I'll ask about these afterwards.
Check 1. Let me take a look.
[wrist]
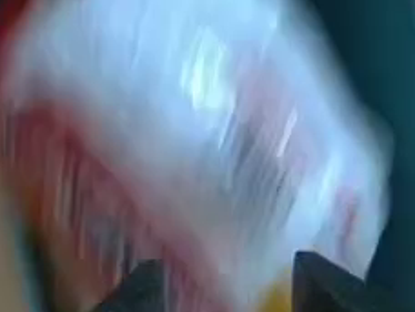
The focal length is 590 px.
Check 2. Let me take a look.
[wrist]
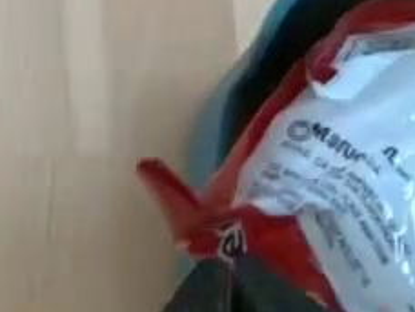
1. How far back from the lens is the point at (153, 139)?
19.9 centimetres
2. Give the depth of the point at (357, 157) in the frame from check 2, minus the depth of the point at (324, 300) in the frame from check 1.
4.3 centimetres
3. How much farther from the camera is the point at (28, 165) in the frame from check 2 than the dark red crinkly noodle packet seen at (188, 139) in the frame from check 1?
4.6 centimetres
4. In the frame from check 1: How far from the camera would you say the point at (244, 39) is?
14.5 centimetres
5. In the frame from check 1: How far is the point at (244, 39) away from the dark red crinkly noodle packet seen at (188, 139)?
2.9 centimetres
